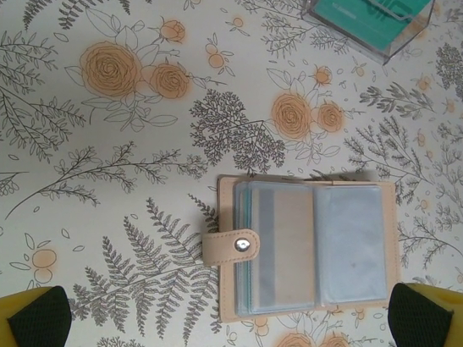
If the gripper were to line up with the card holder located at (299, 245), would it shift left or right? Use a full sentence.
To reach the card holder located at (299, 245), the hand has to go right.
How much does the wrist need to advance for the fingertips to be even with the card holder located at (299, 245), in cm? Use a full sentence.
The axial distance from the jaws to the card holder located at (299, 245) is 13.8 centimetres.
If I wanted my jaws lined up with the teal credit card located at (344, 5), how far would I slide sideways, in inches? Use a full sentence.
The left/right gap between the gripper fingers and the teal credit card located at (344, 5) measures 4.1 inches right.
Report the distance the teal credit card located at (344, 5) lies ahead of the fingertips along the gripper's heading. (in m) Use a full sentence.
The forward offset of the teal credit card located at (344, 5) from the gripper's fingertips along the gripper's pointing direction is 0.257 metres.
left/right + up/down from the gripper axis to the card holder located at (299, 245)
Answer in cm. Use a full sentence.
The in-plane displacement from the gripper axis to the card holder located at (299, 245) amounts to 5.7 centimetres right and 8.4 centimetres down.
